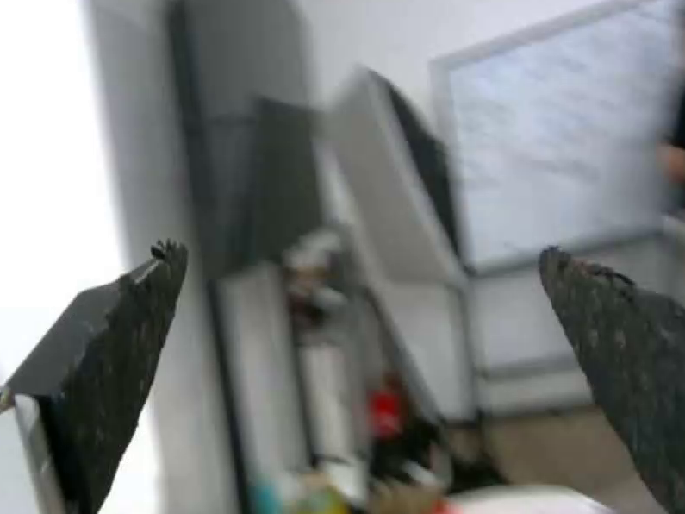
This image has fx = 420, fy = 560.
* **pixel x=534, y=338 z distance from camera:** 9.2 ft
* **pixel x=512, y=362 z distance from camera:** 9.3 ft
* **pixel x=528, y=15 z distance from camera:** 8.2 ft
